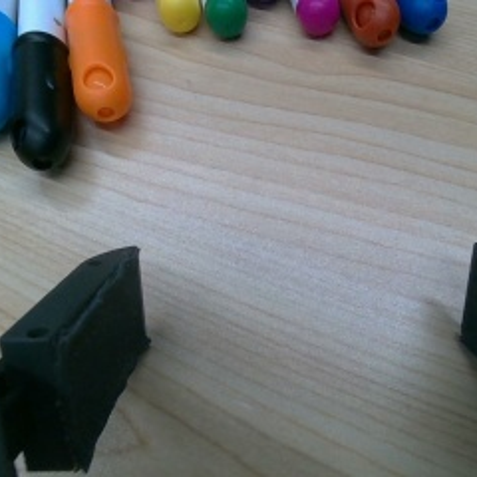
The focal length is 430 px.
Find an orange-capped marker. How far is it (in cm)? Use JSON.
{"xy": [102, 90], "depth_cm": 12.4}
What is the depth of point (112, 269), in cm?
7.7
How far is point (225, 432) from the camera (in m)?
0.09
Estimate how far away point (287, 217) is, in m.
0.12
